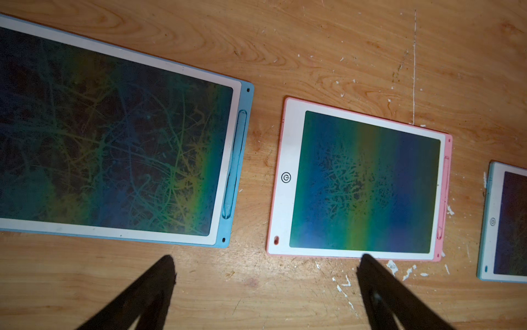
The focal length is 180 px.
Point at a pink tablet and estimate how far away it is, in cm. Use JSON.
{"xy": [288, 148], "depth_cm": 23.8}
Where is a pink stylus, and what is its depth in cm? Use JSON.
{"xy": [445, 197], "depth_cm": 29.3}
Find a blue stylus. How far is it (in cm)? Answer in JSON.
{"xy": [235, 165], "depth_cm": 22.3}
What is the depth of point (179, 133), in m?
0.210
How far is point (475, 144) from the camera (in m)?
0.311
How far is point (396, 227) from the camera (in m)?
0.274
